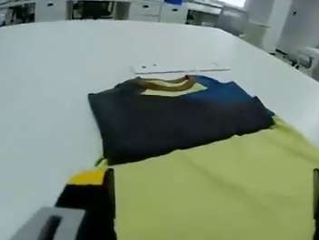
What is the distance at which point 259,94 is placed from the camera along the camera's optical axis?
0.439 metres

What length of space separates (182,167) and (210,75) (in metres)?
0.320

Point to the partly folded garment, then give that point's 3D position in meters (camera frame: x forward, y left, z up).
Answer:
(203, 167), at (0.247, -0.056, -0.064)

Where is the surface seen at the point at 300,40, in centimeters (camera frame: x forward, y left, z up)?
(366.5, -356.1, 200.2)

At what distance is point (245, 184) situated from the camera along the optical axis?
0.225 meters

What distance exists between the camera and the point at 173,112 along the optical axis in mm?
326

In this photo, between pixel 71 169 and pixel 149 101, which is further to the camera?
pixel 149 101

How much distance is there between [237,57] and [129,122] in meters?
0.560

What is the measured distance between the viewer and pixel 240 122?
12.71 inches

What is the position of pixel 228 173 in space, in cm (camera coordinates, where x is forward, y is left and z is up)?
(23.9, -8.7, -7.4)

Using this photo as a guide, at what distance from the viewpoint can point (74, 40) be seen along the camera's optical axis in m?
0.572

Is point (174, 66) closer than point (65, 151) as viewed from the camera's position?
No

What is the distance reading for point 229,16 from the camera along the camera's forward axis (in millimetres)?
2362

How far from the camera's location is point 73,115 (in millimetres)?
299

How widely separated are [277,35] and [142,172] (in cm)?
481.6

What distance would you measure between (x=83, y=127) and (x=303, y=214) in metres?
0.332

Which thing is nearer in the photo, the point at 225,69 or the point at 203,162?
the point at 203,162

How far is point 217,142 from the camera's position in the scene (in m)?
0.285
